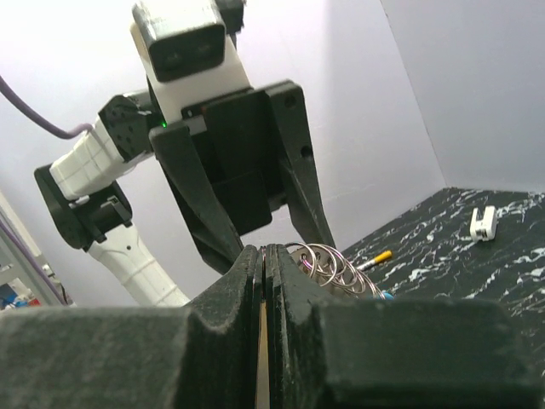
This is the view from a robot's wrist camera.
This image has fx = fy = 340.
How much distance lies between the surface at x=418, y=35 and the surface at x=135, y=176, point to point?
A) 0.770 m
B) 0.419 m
A) 0.770 m
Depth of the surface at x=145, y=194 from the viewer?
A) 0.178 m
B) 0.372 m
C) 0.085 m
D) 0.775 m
D) 0.775 m
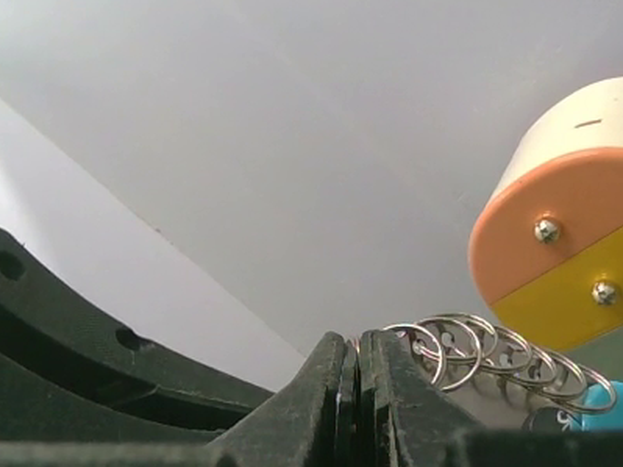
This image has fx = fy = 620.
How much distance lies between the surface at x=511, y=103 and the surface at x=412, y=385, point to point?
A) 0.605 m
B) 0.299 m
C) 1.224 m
A) 0.605 m
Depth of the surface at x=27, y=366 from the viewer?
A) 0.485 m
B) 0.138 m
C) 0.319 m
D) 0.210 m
B) 0.138 m
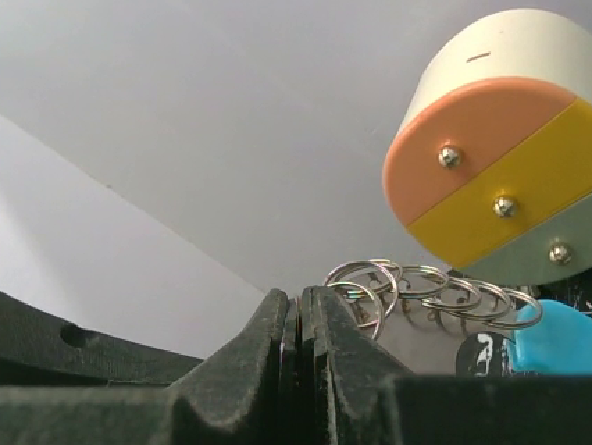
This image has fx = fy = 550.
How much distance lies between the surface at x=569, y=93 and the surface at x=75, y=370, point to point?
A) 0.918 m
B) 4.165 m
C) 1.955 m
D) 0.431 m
D) 0.431 m
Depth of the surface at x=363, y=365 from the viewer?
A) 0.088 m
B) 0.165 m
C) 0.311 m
A) 0.088 m
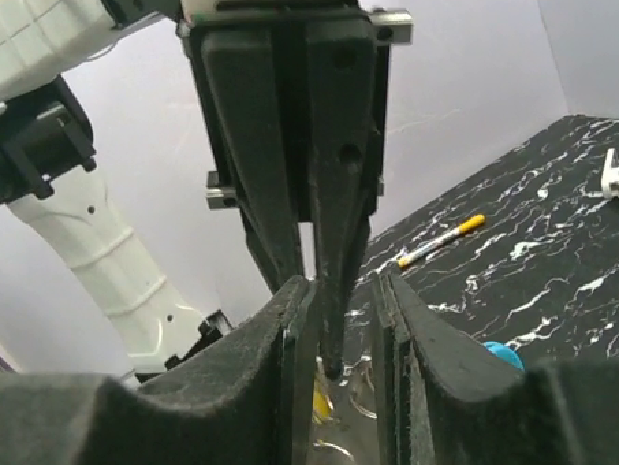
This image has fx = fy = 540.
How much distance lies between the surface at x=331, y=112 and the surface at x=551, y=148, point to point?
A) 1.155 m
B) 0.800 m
B) 0.800 m
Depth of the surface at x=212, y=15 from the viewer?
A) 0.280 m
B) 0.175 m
B) 0.175 m
